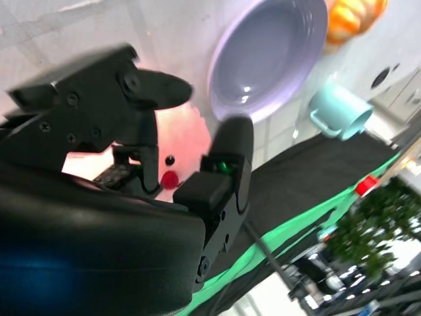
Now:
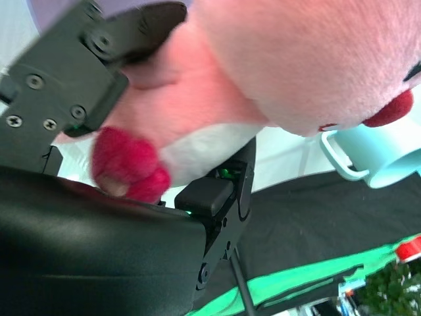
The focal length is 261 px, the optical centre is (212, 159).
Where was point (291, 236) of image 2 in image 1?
[283, 196]
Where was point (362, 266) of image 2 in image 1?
[334, 209]
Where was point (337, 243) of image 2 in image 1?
[316, 194]
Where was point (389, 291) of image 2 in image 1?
[351, 238]
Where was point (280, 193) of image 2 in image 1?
[266, 166]
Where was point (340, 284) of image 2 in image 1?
[319, 232]
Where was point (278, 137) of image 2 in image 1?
[283, 119]
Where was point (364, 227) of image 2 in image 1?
[331, 178]
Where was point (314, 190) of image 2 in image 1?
[290, 159]
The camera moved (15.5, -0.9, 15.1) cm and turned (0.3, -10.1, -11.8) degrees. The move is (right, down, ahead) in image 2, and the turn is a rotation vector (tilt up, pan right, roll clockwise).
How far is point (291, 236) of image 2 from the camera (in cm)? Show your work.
Same point in image 1: (283, 196)
Lens distortion: small
Without the rotation = (283, 196) rotated by (-0.3, 10.1, 11.8) degrees = (325, 219)
Disparity in x = 325 - 291 = 34 px
Pixels from centre = 325 - 212 = 113 px
Depth = (focal length * move right - pixels from centre * move ahead) / disparity = (261 * 15.5 - 113 * 15.1) / 34 = (4045.5 - 1706.3) / 34 = 2339.2 / 34 = 68.8 cm
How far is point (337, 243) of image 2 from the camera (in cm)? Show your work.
Same point in image 1: (316, 194)
Lens distortion: small
Without the rotation = (316, 194) rotated by (-0.3, 10.1, 11.8) degrees = (363, 226)
Disparity in x = 363 - 337 = 26 px
Pixels from centre = 363 - 212 = 151 px
Depth = (focal length * move right - pixels from centre * move ahead) / disparity = (261 * 15.5 - 151 * 15.1) / 26 = (4045.5 - 2280.1) / 26 = 1765.4 / 26 = 67.9 cm
